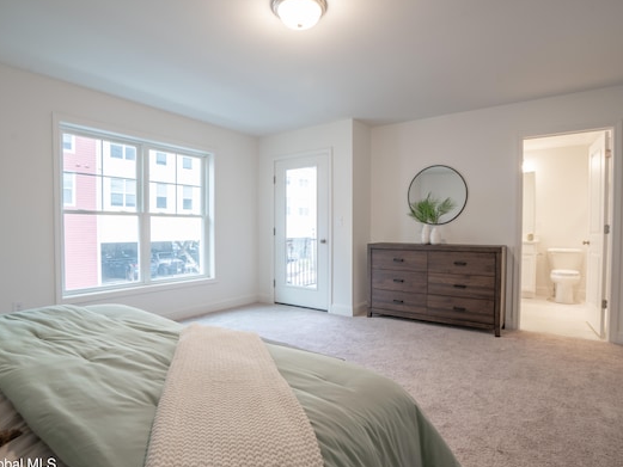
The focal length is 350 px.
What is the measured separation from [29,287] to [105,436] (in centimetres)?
298

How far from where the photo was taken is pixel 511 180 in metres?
3.70

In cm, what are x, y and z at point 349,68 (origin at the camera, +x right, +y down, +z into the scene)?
(32, -137, 289)

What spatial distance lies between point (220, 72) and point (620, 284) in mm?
4063

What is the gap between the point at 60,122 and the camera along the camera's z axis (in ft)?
10.5

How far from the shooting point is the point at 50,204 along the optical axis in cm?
315

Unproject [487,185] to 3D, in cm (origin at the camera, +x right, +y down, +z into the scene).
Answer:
(195, -53, 385)

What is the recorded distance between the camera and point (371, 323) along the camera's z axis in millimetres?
3910

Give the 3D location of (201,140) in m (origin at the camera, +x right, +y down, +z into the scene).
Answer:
(-1.38, -1.17, 4.40)

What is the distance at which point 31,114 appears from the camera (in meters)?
3.02

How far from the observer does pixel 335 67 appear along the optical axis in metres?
2.87

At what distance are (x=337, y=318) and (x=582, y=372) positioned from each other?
234cm

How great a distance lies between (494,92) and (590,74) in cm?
73

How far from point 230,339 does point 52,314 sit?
1011mm

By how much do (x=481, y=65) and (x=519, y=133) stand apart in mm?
1222

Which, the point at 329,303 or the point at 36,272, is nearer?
the point at 36,272

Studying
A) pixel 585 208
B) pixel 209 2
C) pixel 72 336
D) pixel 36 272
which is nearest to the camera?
pixel 72 336

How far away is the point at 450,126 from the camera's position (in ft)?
13.3

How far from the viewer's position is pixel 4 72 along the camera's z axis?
2873 millimetres

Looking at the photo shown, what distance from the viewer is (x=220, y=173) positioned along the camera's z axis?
15.2ft

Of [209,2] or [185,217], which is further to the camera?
[185,217]

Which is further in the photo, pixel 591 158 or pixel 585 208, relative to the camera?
pixel 585 208

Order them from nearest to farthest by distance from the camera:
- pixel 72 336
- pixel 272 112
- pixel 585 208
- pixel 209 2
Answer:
pixel 72 336, pixel 209 2, pixel 272 112, pixel 585 208
